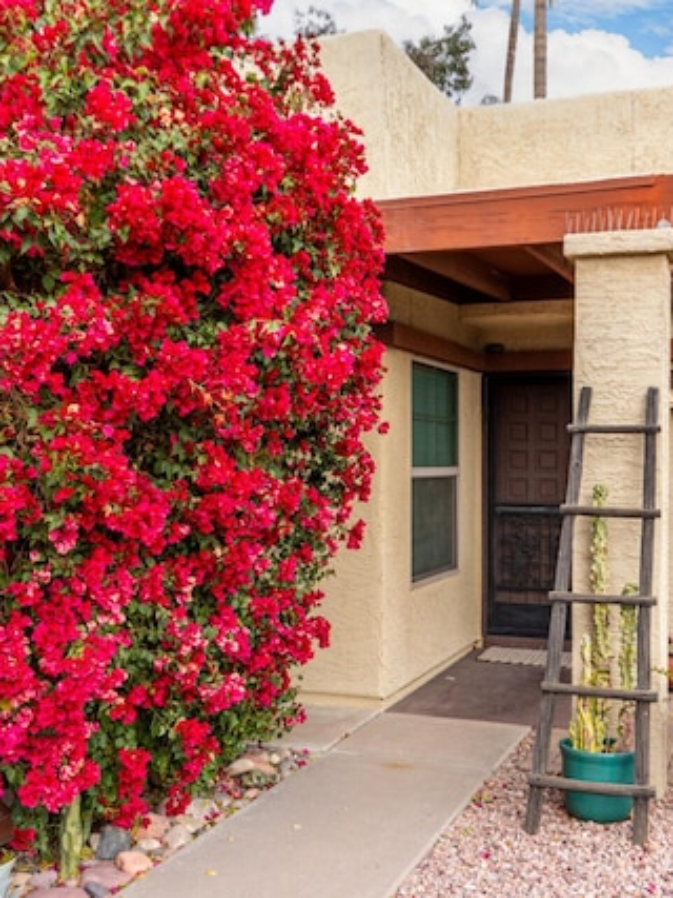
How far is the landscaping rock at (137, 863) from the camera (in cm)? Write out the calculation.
Edges: (115, 863), (153, 863)
True span ≈ 15.1 cm
Span in the image = 153 - 115 = 38 px
Focal length ≈ 970 px
Depth = focal length · true span / span in the image = 970 · 15.1 / 38 = 385.4 cm
